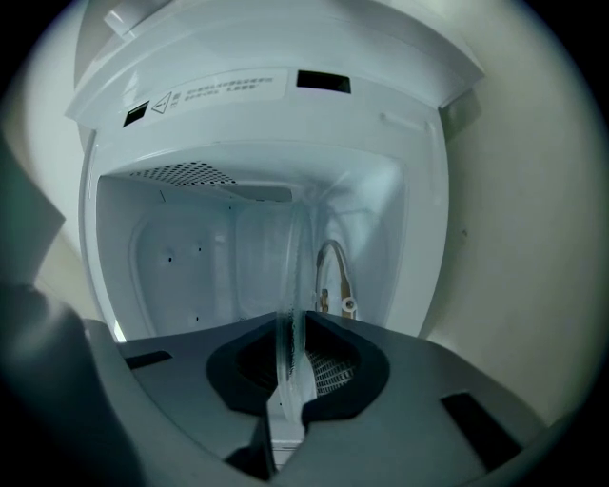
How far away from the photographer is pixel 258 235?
22.9cm

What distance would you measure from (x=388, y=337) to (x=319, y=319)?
0.151 feet

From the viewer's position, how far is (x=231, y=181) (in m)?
0.114

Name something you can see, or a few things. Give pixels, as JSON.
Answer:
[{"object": "single turntable plate", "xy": [288, 285]}]

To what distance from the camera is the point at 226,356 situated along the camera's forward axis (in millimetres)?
48

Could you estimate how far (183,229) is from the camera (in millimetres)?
157

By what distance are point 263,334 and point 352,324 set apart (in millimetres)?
55

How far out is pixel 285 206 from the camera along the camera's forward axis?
21.5cm

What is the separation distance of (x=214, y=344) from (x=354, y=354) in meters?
0.066

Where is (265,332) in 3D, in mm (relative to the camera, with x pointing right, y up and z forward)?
(-22, -51, 72)

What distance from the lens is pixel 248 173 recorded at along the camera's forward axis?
10.0 centimetres

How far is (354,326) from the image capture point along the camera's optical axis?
0.079m

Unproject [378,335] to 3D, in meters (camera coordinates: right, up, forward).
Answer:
(0.040, -0.051, 0.066)

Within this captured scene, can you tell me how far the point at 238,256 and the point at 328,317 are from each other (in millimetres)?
202

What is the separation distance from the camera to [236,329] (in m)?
0.067
